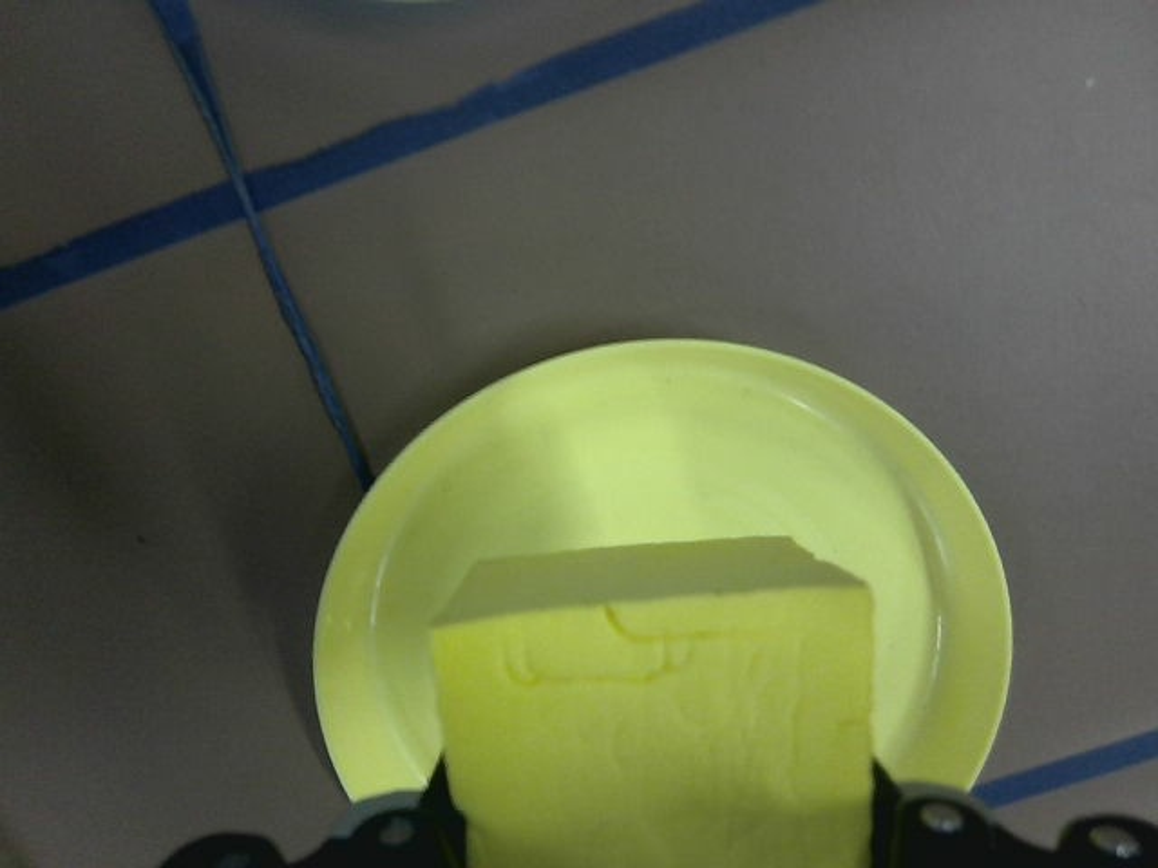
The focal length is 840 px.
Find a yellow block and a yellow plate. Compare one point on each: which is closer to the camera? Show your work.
Yellow block: at (657, 706), depth ≈ 11.6 cm
Yellow plate: at (641, 442), depth ≈ 23.2 cm
Compare the depths: 11.6 < 23.2
Answer: yellow block
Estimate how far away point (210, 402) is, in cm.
23.0
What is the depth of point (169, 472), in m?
0.235
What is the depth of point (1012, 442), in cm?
24.0
